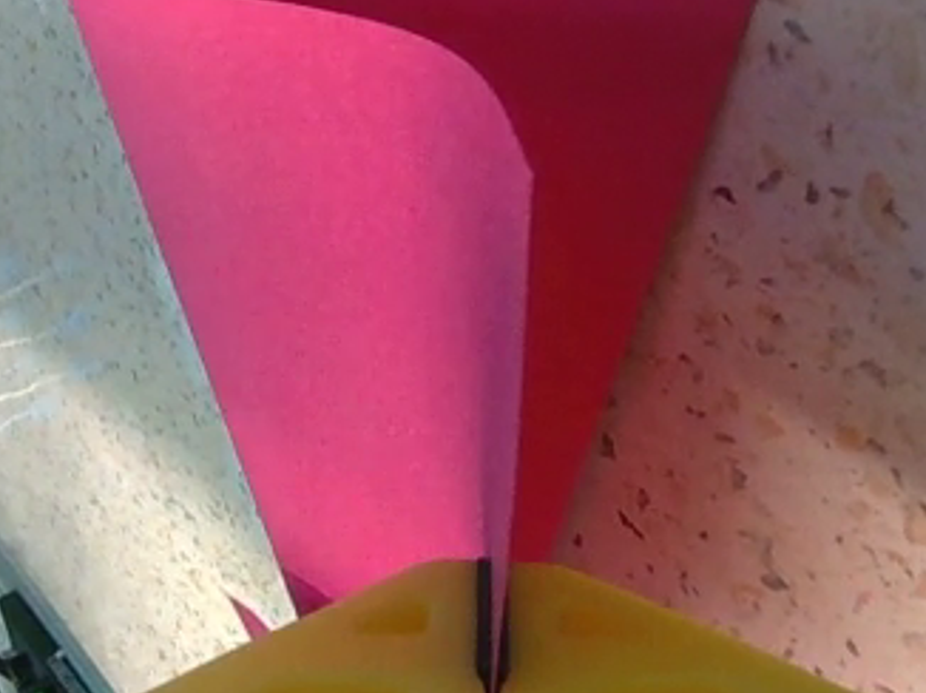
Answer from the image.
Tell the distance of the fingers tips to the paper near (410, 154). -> Roughly 4.7 cm.
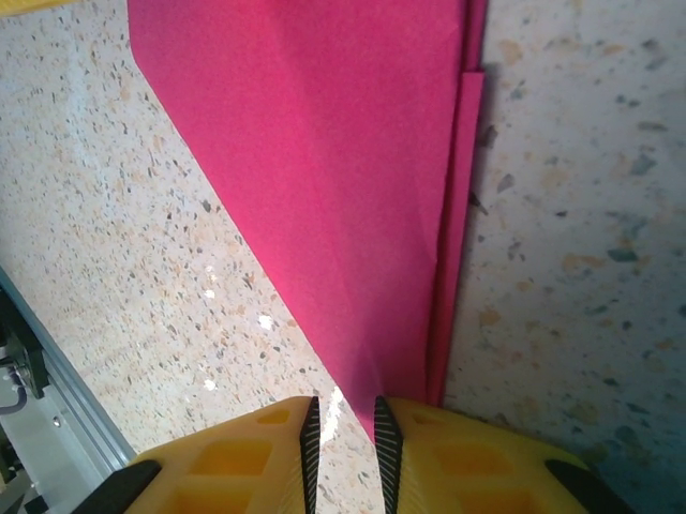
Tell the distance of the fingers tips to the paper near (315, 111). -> Roughly 6.5 cm.
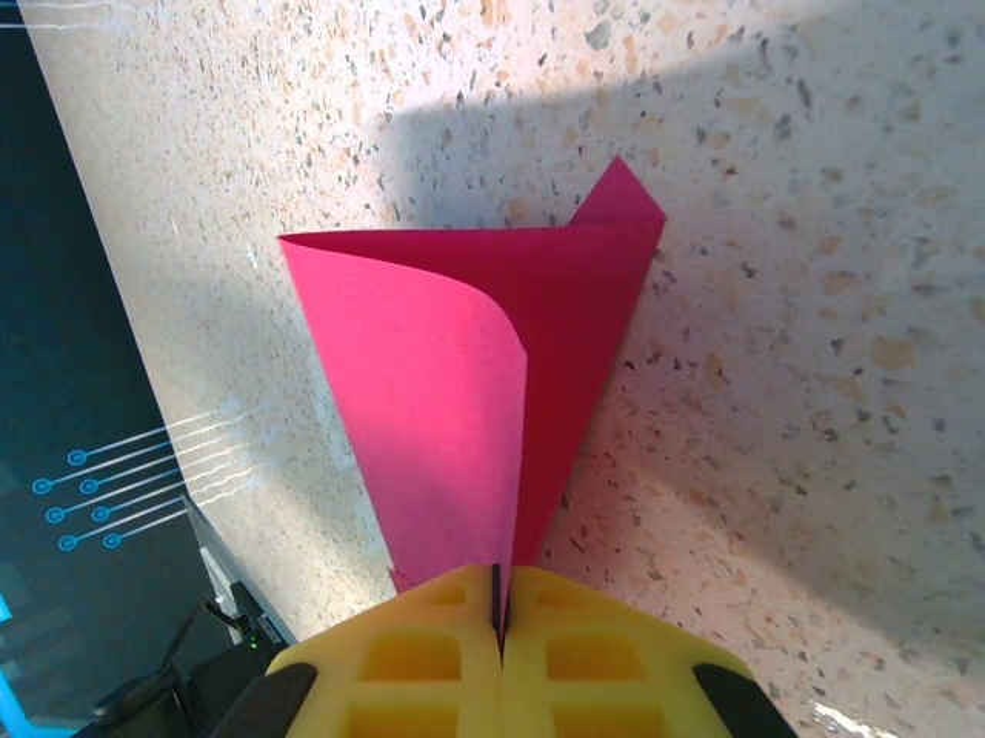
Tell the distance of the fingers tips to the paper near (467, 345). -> Roughly 4.5 cm.
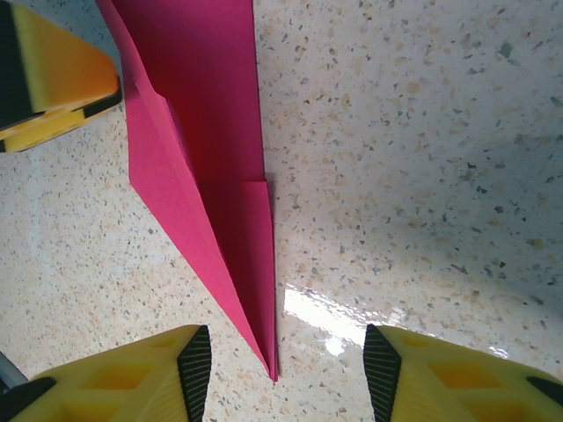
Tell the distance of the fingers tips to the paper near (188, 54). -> Roughly 13.6 cm.
